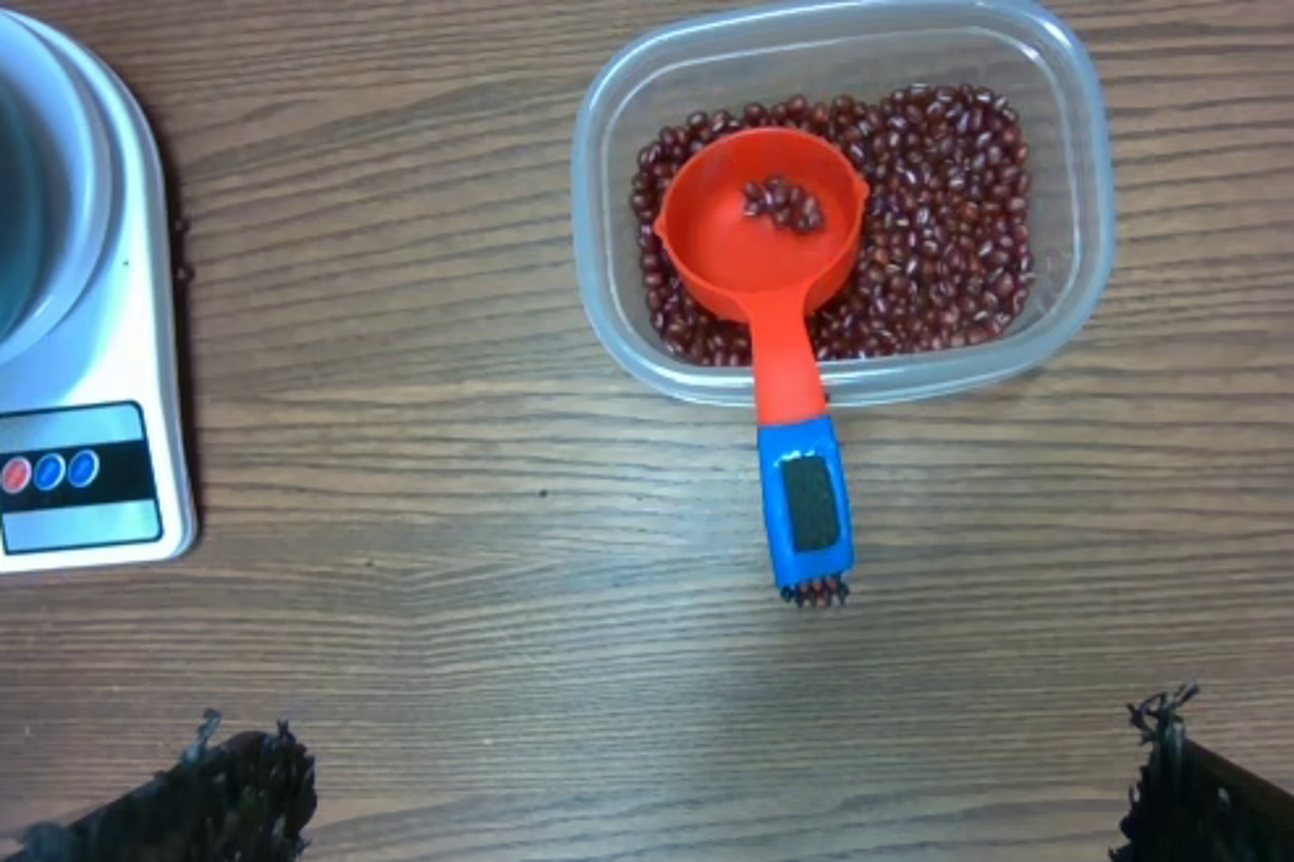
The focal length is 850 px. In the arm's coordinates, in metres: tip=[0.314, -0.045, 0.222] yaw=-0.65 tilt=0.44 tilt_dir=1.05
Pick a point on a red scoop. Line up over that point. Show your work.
Red scoop: pixel (771, 237)
Where the gripper would land: (768, 565)
Offset right in the picture ≈ 0.002 m
Offset up in the picture ≈ 0.117 m
Picture right, in the arm's axes = (cos(yaw), sin(yaw)) = (cos(-0.65), sin(-0.65)) = (0.796, -0.605)
Picture up, in the arm's axes = (-sin(yaw), cos(yaw)) = (0.605, 0.796)
Move = offset right * picture right + offset up * picture up = 0.002 * (0.796, -0.605) + 0.117 * (0.605, 0.796) = (0.072, 0.092) m
New position = tip + move = (0.314, -0.045) + (0.072, 0.092) = (0.386, 0.047) m
Length of the move = sqrt(0.072^2 + 0.092^2) = 0.117 m
Lined up before moving (within 0.02 m)? 0.117 >= 0.02, so no
